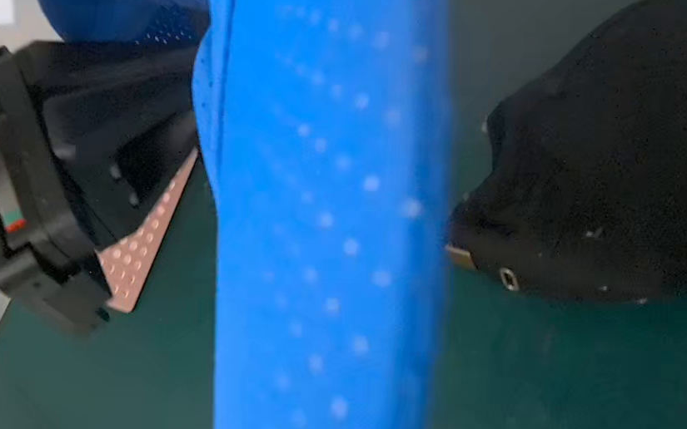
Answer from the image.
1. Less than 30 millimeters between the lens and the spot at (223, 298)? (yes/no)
no
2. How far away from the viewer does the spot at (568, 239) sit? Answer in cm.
Estimated at 39.1 centimeters.
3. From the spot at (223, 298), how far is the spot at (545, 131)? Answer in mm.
Roughly 357 millimeters.
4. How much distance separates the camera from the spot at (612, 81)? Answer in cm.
37.2 centimeters, roughly.
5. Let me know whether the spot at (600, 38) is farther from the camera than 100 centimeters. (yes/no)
no
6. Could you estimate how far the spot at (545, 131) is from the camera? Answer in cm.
The depth is 39.7 centimeters.
